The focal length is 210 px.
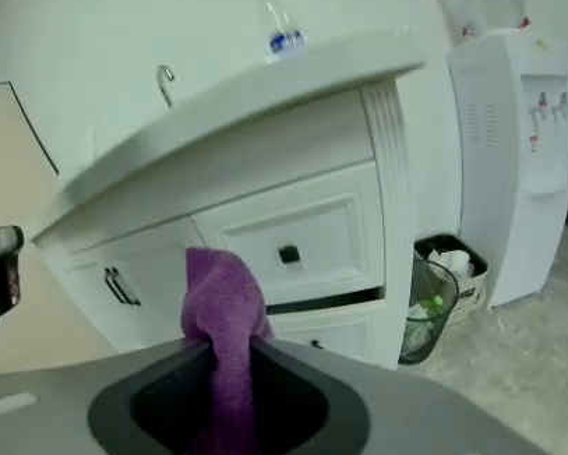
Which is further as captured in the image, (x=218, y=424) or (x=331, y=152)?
(x=331, y=152)

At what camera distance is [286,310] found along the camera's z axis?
17.21 inches

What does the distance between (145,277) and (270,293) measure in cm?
28.2

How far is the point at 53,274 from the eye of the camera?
0.44 meters

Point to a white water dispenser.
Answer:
(521, 159)

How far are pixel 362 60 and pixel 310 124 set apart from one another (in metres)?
0.10

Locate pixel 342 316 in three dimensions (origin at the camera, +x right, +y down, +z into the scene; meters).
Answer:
(0.125, 0.180, 0.419)

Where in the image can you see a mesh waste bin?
(438, 286)

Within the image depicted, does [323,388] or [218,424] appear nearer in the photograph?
[323,388]

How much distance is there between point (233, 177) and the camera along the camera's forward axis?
298 mm

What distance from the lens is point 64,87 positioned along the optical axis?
1.886ft

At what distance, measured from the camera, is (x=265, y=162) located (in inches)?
11.35

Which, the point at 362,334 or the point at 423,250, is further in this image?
the point at 423,250

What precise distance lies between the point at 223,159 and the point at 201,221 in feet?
0.36

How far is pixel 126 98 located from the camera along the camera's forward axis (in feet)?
2.09

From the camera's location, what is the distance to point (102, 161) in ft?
0.78

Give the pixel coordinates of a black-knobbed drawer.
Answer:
(288, 246)

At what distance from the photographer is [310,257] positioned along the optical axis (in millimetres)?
360

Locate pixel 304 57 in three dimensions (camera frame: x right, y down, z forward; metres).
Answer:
(0.028, -0.171, 0.186)

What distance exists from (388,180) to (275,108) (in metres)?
0.19
